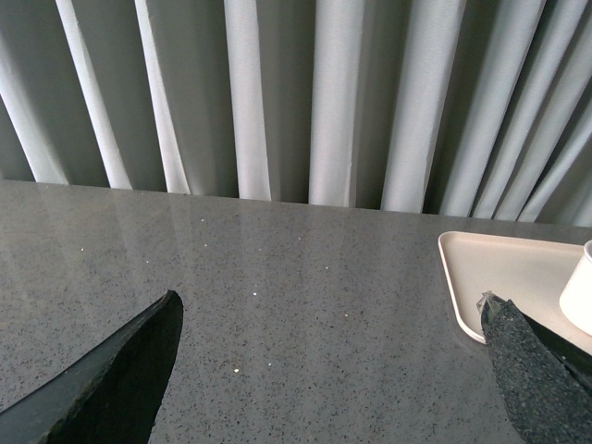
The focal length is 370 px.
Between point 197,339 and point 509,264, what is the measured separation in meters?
0.439

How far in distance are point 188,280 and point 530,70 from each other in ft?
1.779

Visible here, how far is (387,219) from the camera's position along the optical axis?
0.636 meters

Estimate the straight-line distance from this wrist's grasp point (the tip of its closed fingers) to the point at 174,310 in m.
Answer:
0.041

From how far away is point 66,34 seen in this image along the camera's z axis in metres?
0.534

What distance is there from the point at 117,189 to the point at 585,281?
0.751 meters

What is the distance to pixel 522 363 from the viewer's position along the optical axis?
0.082 m

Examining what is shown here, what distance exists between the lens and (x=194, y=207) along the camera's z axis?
0.662m

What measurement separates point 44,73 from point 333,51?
48.6 centimetres

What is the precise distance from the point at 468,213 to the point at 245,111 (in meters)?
0.422

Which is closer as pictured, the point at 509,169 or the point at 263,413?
the point at 263,413

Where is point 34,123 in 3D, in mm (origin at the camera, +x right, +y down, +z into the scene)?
(-455, -182, 639)

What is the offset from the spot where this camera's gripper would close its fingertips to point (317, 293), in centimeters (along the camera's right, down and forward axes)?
(2.0, 6.2, 36.6)

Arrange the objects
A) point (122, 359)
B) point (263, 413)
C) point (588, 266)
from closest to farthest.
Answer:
1. point (122, 359)
2. point (263, 413)
3. point (588, 266)

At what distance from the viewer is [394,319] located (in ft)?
1.410

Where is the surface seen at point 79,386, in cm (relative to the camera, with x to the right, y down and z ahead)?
(-3.9, 2.8, 6.5)

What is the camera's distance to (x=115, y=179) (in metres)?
0.693

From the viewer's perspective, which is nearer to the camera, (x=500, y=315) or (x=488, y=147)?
(x=500, y=315)

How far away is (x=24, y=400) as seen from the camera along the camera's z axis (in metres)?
0.063

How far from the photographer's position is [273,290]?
0.469m

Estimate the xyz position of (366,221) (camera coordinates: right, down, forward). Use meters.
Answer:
(0.122, -0.010, 0.628)

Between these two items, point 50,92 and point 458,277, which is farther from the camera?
point 50,92

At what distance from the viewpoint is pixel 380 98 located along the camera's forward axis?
22.76 inches

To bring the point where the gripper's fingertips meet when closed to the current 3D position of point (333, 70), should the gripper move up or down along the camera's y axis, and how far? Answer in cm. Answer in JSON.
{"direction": "up", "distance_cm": 24.8}

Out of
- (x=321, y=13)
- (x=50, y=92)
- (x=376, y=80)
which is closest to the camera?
(x=321, y=13)

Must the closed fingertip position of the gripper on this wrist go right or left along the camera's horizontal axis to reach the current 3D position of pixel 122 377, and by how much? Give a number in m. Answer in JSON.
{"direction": "left", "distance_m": 0.043}

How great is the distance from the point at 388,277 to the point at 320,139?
25.0 cm
